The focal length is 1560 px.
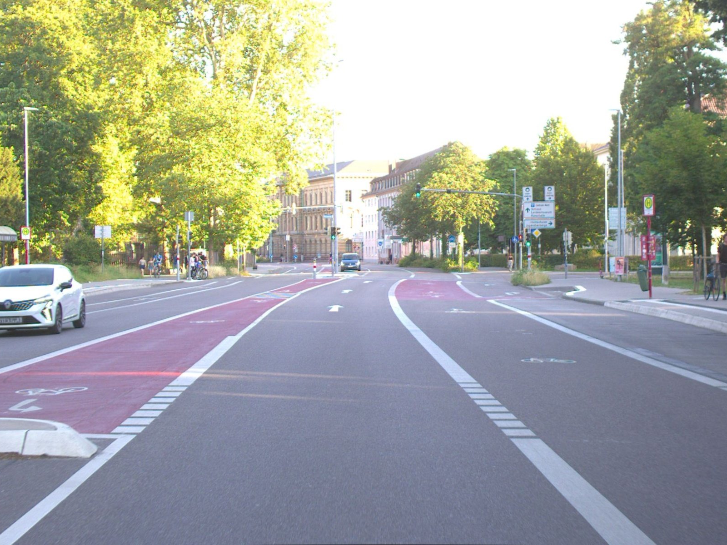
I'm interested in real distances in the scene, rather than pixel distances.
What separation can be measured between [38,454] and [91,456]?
15.2 inches

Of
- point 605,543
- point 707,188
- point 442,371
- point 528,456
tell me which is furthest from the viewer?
point 707,188

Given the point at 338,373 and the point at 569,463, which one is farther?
the point at 338,373

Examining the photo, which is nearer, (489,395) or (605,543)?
(605,543)

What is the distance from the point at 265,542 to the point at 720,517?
2766 millimetres

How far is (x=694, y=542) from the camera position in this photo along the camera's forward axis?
27.5ft

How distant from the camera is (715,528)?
8787 mm

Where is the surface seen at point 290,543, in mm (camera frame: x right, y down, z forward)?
(-386, 1430, 8265)

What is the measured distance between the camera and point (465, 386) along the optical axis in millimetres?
18164

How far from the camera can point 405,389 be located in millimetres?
17883

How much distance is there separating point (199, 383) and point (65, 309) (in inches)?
552

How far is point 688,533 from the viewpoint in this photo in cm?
872

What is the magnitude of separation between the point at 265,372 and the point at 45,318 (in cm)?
1217

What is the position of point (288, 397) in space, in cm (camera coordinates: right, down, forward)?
(-80, 133, 1671)

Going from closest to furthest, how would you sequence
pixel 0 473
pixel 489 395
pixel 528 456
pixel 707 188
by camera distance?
pixel 0 473 < pixel 528 456 < pixel 489 395 < pixel 707 188

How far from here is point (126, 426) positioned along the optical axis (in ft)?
45.3

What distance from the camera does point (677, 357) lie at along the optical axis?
24.2 meters

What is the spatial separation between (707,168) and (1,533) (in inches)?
1846

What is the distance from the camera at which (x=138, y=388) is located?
17.7 meters

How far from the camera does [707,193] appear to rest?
53.5 m

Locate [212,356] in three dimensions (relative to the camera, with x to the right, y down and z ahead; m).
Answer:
(-2.23, 1.24, 23.00)

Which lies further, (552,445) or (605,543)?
(552,445)

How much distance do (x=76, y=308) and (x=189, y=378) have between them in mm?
13586
